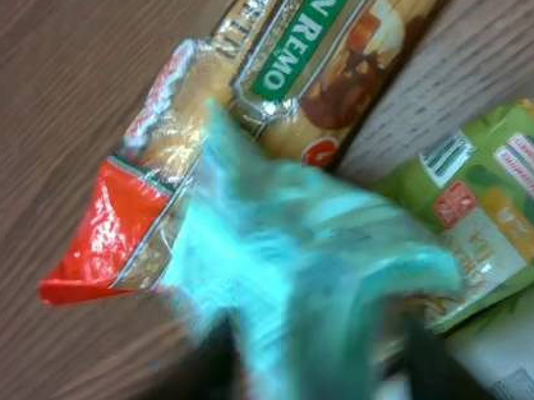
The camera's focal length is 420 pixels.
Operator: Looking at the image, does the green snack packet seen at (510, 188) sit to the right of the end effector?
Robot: yes
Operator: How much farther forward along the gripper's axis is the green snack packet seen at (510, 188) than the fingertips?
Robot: around 0.05 metres
